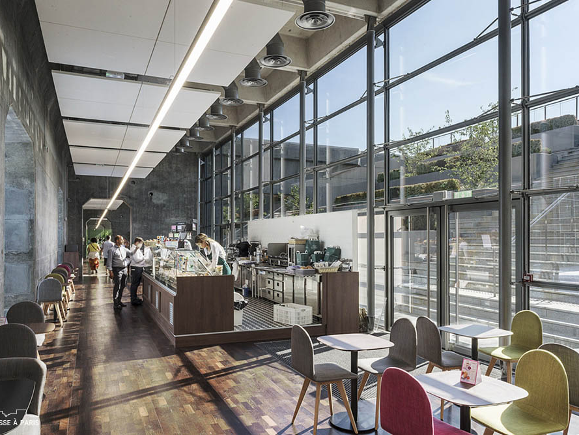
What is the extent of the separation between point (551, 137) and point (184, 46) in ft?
15.0

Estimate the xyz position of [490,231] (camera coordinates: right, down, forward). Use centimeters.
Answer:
(262, 19, 605)

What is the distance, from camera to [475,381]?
3037 mm

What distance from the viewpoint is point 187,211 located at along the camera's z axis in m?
20.6

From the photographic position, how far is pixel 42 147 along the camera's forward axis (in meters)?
8.60

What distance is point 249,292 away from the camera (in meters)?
11.4

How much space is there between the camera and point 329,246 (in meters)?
8.80

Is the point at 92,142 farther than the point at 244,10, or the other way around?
the point at 92,142

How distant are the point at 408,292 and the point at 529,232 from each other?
2383 mm

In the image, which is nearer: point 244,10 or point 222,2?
point 222,2

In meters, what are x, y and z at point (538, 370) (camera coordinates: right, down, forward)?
(1.66, 1.02, 3.12)

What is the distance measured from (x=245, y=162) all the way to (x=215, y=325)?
8.75 metres

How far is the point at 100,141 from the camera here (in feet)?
35.4

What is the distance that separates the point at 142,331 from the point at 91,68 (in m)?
4.18

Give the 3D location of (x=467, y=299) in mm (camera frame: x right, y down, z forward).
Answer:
(2448, 1132, 6399)

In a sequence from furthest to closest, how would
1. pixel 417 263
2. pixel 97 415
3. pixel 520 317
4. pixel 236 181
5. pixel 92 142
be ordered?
pixel 236 181 > pixel 92 142 > pixel 417 263 > pixel 520 317 > pixel 97 415

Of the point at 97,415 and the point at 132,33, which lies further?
the point at 132,33

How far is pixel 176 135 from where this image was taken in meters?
10.1

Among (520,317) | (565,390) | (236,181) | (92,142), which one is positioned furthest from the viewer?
(236,181)

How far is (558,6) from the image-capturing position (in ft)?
17.3

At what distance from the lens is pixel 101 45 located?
582cm

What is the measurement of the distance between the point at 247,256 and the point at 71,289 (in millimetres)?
4623

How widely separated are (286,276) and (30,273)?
15.1 feet
